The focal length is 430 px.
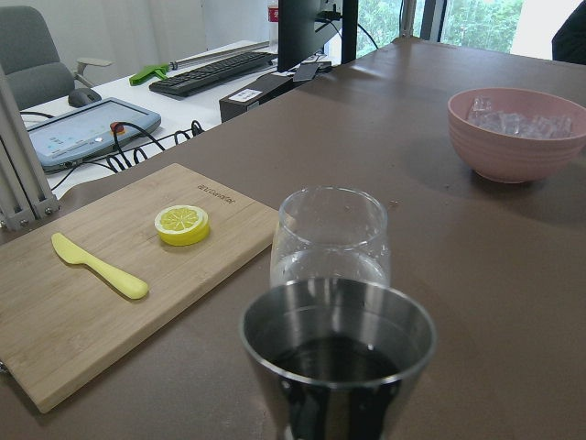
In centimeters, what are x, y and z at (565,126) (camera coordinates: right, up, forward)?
(40.9, 14.5, 63.8)

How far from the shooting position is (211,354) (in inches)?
15.77

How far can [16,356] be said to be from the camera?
382 mm

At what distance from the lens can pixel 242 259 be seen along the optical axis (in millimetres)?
495

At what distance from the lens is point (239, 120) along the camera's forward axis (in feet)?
2.729

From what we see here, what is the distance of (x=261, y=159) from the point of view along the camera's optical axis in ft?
2.310

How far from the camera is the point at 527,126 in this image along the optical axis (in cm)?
64.1

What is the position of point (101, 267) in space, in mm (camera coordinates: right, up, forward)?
(-211, -49, 466)

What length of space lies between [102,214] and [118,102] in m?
0.665

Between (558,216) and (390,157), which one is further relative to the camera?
(390,157)

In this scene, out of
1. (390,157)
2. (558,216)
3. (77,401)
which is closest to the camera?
(77,401)

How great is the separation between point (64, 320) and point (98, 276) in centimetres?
6.2

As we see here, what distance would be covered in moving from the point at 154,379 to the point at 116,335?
58mm

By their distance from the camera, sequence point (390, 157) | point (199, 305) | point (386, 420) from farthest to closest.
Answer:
point (390, 157)
point (199, 305)
point (386, 420)

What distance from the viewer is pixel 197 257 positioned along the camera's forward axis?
19.25 inches

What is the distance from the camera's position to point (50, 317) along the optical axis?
1.371ft

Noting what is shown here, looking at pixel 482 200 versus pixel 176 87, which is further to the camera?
pixel 176 87

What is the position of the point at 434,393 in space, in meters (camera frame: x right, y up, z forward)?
(0.121, -0.147, 0.365)

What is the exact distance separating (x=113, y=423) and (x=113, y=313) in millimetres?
110

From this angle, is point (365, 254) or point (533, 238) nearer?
point (365, 254)

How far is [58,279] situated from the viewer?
1.514 feet

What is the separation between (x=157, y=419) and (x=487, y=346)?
30.3 cm

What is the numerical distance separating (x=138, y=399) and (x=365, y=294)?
0.820 ft
